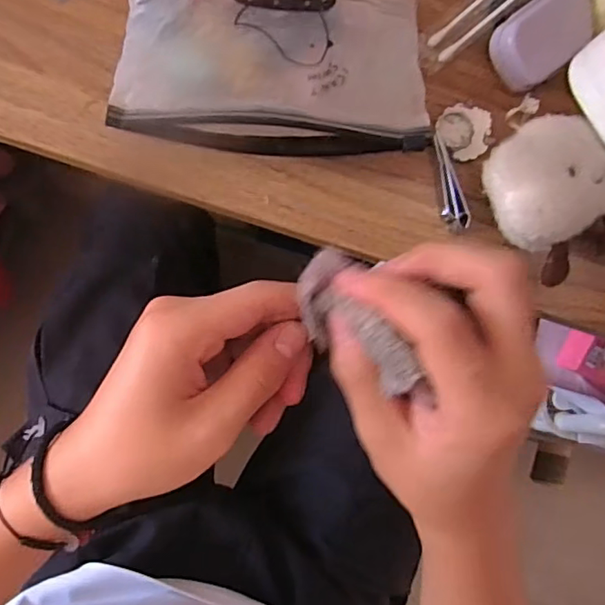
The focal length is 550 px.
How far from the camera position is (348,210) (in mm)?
332

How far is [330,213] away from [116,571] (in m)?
0.325

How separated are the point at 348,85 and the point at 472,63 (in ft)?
0.314

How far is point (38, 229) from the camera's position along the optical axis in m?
0.962

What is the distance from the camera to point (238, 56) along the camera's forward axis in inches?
11.74

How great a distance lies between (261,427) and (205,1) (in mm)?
219

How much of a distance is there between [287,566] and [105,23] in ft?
1.356

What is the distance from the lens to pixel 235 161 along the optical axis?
1.057 ft

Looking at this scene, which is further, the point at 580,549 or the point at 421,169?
the point at 580,549

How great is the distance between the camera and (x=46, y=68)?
0.308 meters

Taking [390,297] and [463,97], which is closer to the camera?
[390,297]

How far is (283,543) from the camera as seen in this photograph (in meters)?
0.450

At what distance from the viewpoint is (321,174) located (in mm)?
333

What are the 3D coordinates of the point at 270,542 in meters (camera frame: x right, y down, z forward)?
(-0.028, 0.206, 0.448)

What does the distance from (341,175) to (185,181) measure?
9.0cm

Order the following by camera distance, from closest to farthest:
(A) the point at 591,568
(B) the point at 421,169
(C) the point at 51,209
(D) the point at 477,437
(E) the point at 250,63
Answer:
1. (D) the point at 477,437
2. (E) the point at 250,63
3. (B) the point at 421,169
4. (C) the point at 51,209
5. (A) the point at 591,568

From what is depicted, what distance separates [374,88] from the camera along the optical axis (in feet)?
1.017

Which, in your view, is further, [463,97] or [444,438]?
[463,97]

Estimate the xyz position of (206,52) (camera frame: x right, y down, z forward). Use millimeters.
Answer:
(-51, -126, 296)

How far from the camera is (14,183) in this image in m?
0.931

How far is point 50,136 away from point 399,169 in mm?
199

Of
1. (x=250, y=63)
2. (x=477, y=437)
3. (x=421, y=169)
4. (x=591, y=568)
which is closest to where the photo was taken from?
(x=477, y=437)

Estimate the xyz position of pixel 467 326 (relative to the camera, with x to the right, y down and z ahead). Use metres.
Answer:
(0.059, 0.010, 0.207)
